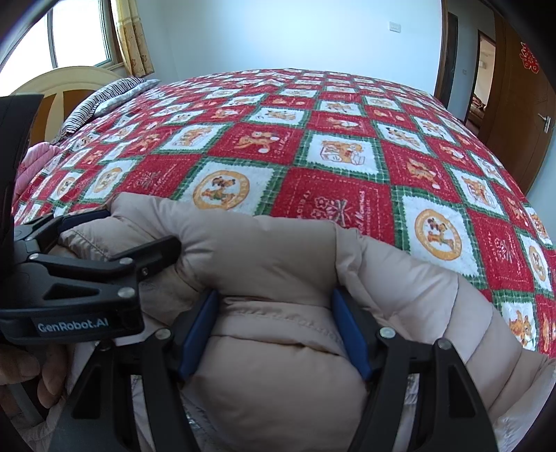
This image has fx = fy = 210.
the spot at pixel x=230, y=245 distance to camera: 0.110 meters
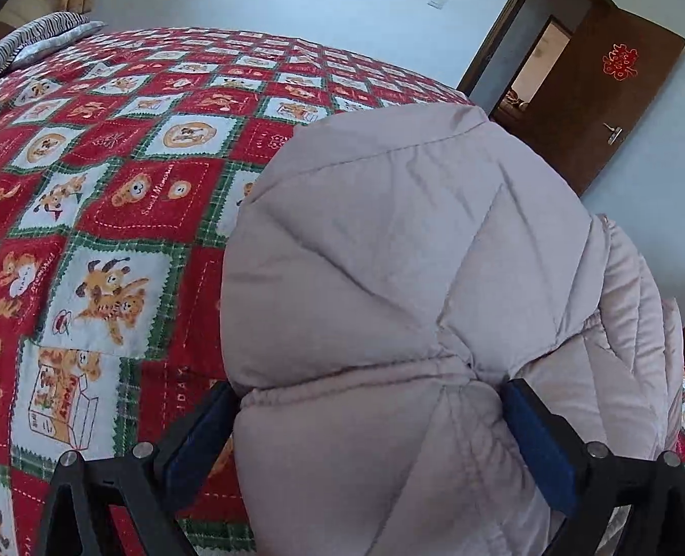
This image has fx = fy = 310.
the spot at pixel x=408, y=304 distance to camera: 0.102 meters
